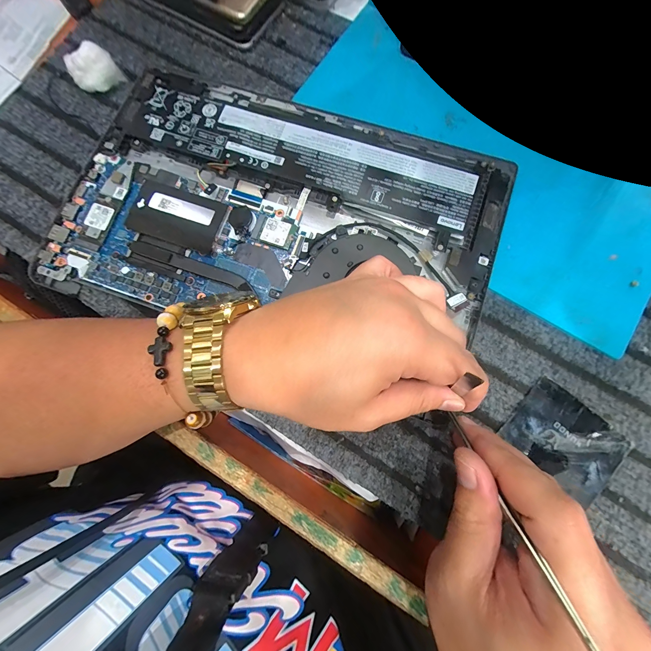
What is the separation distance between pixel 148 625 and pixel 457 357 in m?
0.23

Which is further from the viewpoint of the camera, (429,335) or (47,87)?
(47,87)

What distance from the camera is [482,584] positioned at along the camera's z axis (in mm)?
135

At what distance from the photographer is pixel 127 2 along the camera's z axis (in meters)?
0.29

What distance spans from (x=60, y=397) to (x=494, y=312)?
0.29 m

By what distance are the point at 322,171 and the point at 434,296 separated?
14.8 centimetres

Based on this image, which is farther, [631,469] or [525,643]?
[631,469]

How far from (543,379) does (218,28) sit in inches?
16.99

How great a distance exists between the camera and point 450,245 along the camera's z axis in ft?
0.75

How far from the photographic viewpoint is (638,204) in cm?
24.0

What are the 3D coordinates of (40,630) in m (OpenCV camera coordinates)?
(-0.134, 0.143, 0.132)

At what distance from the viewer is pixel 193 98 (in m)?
0.26

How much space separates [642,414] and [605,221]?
0.516 ft

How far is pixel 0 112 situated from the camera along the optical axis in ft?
0.88

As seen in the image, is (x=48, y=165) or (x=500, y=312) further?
(x=48, y=165)

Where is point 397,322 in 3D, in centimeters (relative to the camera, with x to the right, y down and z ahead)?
(3.2, -0.1, 12.7)

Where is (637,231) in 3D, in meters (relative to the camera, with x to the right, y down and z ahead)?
(0.260, -0.078, 0.235)

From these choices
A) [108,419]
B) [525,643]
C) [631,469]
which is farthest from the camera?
[631,469]

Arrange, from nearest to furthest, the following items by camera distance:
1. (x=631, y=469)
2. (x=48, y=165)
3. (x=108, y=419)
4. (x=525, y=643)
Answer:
1. (x=525, y=643)
2. (x=108, y=419)
3. (x=631, y=469)
4. (x=48, y=165)

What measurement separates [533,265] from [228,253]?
9.94 inches

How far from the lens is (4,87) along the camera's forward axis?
10.71 inches

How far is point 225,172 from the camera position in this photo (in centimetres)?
25.0

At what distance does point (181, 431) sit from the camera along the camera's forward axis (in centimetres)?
22.2
